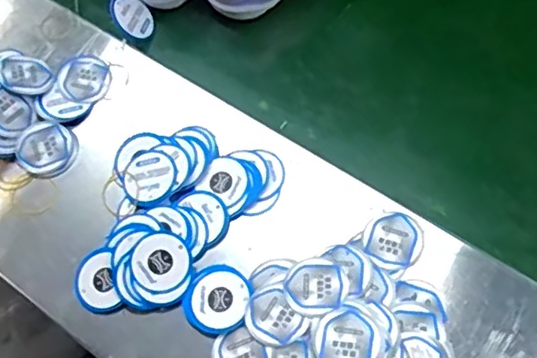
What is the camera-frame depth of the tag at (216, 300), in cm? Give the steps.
Opposite edges: (216, 264), (216, 336)
Physical size across the line of sight: about 5.6 cm
Apparent size = 336 - 264 = 72 px
Focal length: about 600 px
Distance from the camera = focal length * physical size / apparent size = 600 * 5.6 / 72 = 46.7 cm
